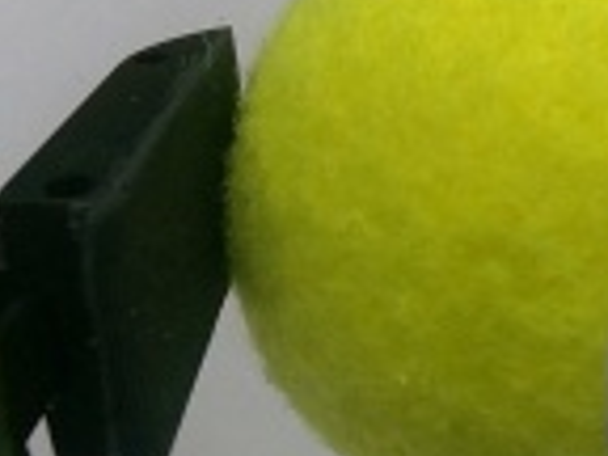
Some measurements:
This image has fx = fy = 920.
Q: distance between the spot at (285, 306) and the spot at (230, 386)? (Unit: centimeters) Straight line: 14 centimeters.
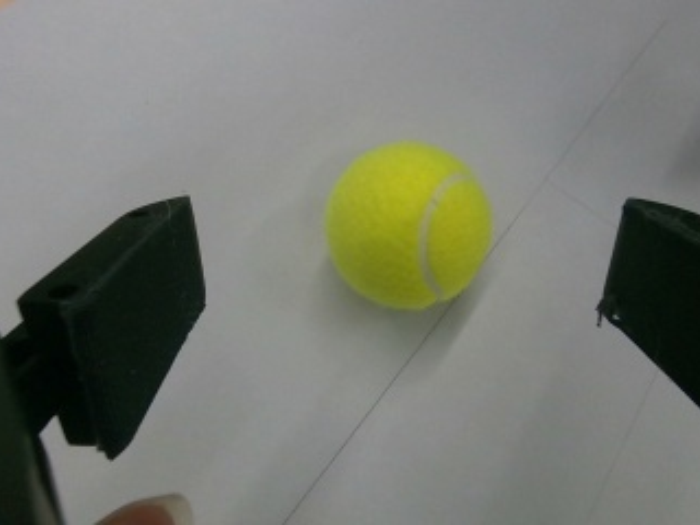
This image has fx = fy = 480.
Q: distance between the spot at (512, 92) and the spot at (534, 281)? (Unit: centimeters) Straight line: 13 centimeters.
